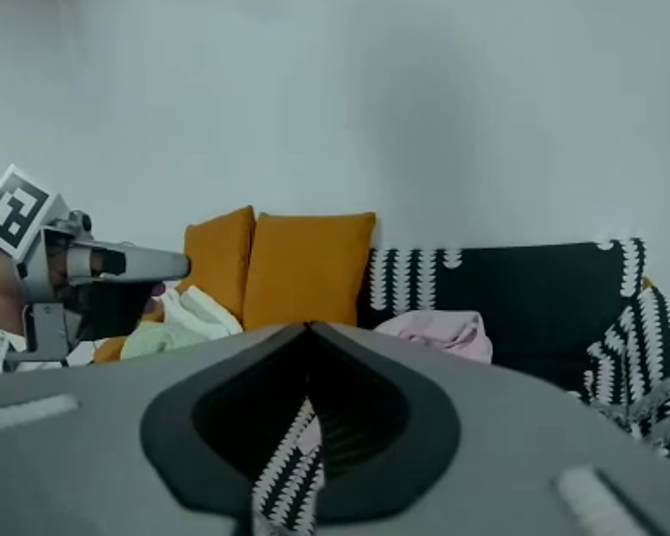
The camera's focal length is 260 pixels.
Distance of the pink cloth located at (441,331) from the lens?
80.5 centimeters
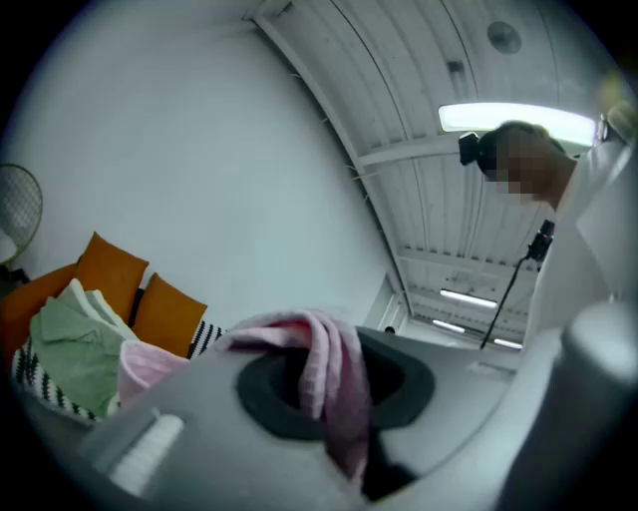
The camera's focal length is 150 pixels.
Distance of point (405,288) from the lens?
430.8 centimeters
